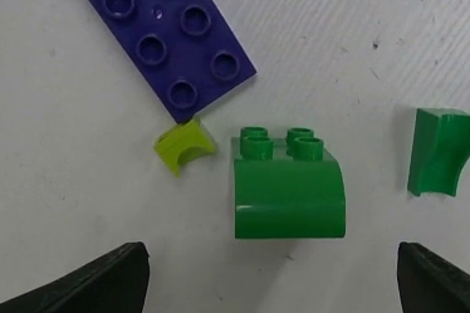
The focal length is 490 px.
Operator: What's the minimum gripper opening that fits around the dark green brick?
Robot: Maybe 1.2 inches.
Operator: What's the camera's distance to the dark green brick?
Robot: I'd say 5.5 inches.
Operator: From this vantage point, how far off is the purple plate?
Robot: Depth: 5.8 inches.
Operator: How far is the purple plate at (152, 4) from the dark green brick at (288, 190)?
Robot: Just about 2.8 inches.
